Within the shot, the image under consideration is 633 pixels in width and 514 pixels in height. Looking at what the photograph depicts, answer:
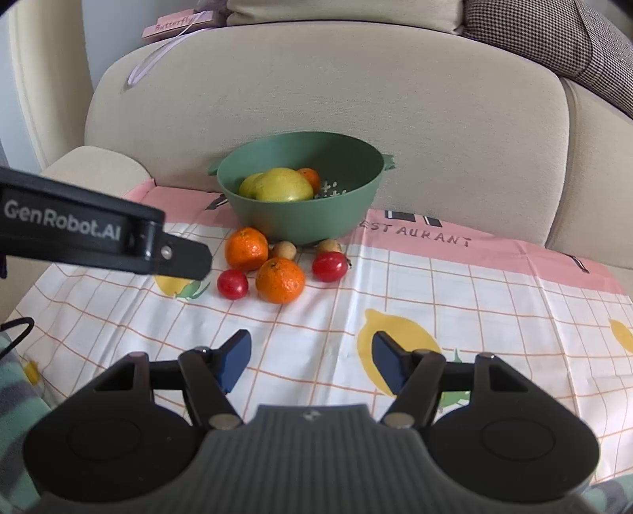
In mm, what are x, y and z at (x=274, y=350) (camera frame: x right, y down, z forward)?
(-35, 72, 241)

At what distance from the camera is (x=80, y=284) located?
0.290 meters

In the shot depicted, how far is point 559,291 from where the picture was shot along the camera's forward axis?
0.282 metres

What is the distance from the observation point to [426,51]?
1.078ft

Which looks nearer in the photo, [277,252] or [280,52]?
[277,252]

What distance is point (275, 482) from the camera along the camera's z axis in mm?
39

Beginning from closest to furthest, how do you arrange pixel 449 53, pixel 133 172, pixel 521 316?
1. pixel 521 316
2. pixel 449 53
3. pixel 133 172

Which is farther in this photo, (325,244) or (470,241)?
(470,241)

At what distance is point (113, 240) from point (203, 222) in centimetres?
32.6

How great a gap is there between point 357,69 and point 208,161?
0.926 ft

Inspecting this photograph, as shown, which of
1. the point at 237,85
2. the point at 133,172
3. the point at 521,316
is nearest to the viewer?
the point at 521,316

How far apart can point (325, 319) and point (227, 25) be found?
578mm

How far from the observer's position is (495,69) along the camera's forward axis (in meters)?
0.315

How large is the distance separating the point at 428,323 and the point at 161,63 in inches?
23.78

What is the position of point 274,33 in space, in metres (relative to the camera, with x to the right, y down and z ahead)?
(-0.067, -0.374, 0.363)

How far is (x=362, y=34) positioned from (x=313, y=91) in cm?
12.7

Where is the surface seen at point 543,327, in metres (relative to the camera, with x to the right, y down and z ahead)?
(0.245, 0.068, 0.243)

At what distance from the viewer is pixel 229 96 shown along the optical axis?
40.0 centimetres

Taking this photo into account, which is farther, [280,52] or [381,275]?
[280,52]

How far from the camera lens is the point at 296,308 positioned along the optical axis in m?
0.273

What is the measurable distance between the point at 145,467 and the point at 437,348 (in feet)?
0.810

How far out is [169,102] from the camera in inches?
16.60

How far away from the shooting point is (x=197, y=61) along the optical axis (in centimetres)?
39.0
